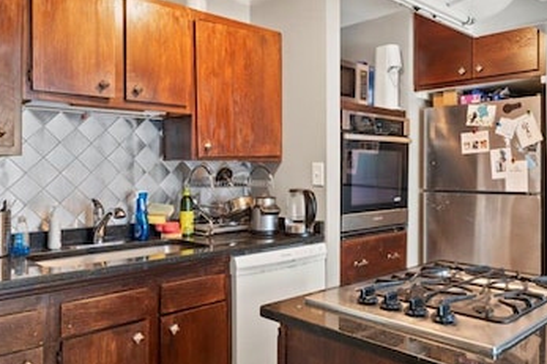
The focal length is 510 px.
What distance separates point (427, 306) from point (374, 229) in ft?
5.76

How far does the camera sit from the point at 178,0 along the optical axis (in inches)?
110

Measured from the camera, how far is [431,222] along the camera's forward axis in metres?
3.26

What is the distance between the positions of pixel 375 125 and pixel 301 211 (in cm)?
74

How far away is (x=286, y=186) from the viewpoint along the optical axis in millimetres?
2961

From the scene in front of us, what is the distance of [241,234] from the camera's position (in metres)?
2.87

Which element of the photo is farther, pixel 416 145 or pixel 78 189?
pixel 416 145

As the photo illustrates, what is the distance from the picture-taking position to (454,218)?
3136mm

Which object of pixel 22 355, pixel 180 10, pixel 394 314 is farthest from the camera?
pixel 180 10

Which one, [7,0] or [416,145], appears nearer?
[7,0]

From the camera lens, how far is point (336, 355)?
1304mm

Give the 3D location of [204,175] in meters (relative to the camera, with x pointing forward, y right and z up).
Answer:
(2.93, -0.39, 0.04)

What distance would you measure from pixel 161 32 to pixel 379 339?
1.84 metres

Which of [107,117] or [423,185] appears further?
[423,185]

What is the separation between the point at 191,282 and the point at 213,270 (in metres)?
0.12

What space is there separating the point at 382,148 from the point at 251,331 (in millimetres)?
1332

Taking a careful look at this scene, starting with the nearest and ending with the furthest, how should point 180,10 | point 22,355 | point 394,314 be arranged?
point 394,314, point 22,355, point 180,10

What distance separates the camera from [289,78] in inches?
115

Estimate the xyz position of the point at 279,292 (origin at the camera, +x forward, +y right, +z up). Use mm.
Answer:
(2539, 36, -540)

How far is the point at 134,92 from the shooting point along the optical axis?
234 cm

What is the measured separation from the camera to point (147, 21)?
2365mm

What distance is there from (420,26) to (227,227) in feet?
5.97

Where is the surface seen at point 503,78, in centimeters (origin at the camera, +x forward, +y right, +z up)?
(292, 137, 62)
